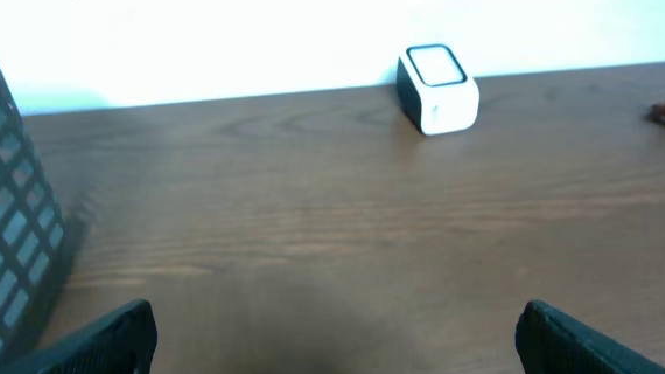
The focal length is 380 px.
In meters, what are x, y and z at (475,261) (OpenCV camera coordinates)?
(0.141, 0.073, 0.372)

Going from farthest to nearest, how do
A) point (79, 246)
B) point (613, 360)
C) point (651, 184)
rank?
point (651, 184) > point (79, 246) > point (613, 360)

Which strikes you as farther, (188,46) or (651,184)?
(188,46)

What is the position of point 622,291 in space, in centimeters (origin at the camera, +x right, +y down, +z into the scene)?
(26.9, 9.7, 34.6)

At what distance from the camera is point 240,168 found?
480 millimetres

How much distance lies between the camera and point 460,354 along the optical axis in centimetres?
30.3

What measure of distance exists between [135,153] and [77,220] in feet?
0.403

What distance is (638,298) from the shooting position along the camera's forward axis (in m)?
0.341

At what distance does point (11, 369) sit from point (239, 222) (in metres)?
0.353

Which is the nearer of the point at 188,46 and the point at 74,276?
the point at 74,276

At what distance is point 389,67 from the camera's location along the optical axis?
2.088 ft

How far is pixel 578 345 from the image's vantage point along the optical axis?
0.071m

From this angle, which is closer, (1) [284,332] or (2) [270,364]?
(2) [270,364]

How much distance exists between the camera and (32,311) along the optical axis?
0.292 metres

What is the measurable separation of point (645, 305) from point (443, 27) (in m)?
0.467

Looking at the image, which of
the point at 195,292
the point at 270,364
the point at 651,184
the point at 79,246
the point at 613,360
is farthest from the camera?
the point at 651,184

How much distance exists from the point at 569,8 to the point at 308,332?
675 mm

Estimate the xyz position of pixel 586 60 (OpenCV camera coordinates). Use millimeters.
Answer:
(479, -239, 704)

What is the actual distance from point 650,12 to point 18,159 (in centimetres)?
93.4

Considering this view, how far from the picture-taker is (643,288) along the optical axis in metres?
0.349

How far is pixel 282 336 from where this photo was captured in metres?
0.315

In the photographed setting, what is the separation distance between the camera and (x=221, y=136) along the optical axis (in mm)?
534

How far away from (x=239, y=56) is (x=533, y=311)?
0.573 metres
